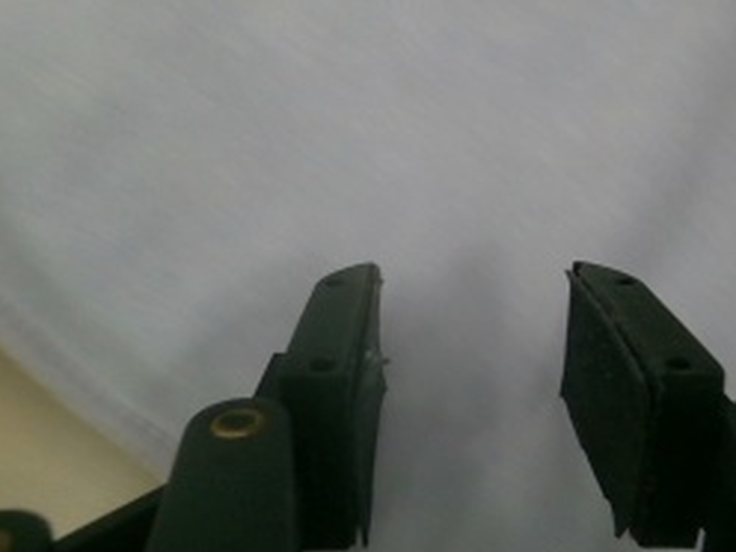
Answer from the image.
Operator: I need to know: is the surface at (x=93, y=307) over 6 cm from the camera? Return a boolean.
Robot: True
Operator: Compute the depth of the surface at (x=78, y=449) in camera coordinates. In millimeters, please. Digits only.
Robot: 133
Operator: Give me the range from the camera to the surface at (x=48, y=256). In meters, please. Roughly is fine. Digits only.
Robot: 0.14
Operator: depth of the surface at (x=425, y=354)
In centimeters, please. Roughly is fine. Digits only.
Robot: 16
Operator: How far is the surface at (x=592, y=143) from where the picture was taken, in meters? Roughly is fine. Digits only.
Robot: 0.18
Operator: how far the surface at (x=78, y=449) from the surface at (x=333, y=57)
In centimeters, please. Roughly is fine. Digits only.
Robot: 11
